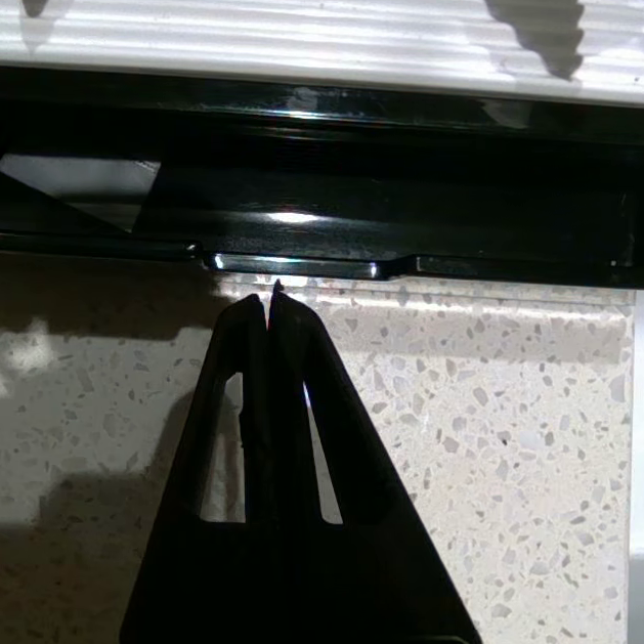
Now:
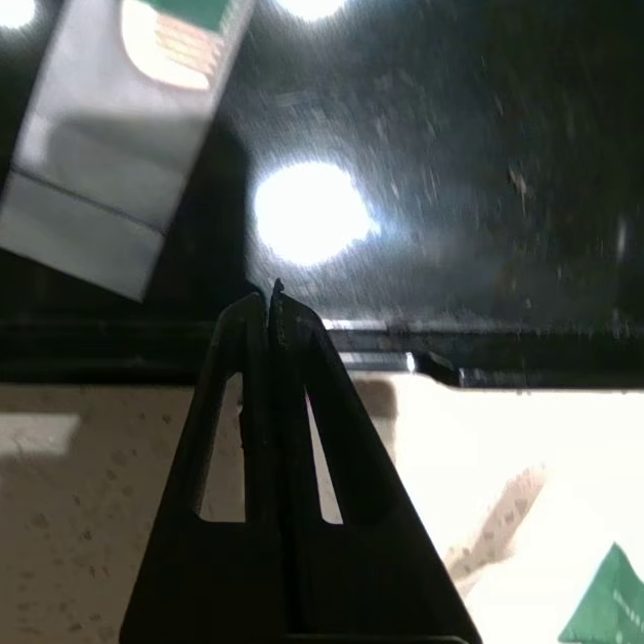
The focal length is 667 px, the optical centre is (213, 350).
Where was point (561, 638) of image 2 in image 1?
out of view
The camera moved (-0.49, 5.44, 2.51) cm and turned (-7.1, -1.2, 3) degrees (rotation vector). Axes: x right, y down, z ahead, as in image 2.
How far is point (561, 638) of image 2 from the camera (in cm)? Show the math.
In image 1: out of view, so can't triangulate
Depth by eye ≈ 15.4 cm
